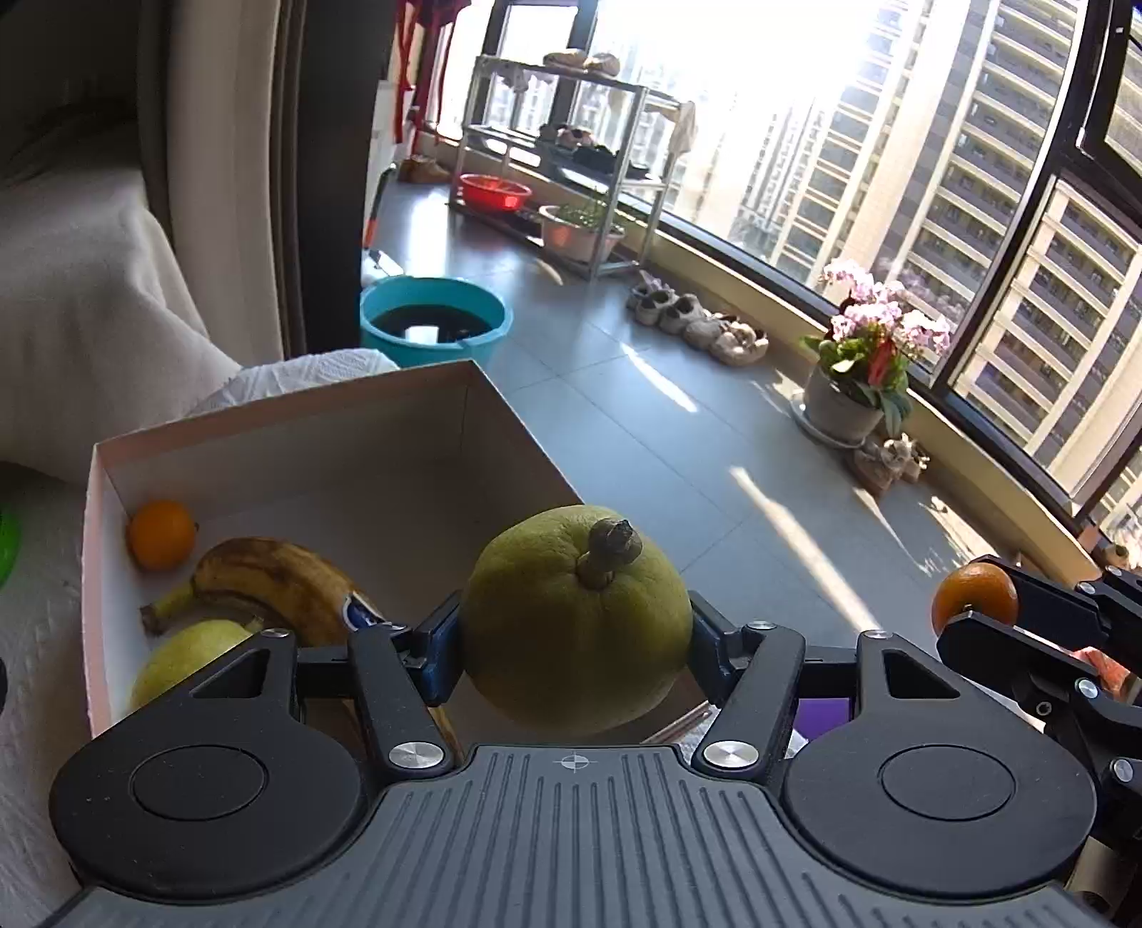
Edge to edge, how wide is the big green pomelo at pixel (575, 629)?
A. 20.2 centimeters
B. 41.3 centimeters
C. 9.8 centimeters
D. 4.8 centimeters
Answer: D
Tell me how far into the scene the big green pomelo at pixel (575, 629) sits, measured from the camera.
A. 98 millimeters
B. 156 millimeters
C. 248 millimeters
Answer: A
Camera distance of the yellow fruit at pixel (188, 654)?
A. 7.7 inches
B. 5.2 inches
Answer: B
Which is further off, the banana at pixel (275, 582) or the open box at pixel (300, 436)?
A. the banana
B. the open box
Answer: B
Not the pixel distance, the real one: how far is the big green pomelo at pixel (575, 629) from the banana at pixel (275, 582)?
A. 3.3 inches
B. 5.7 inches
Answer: B
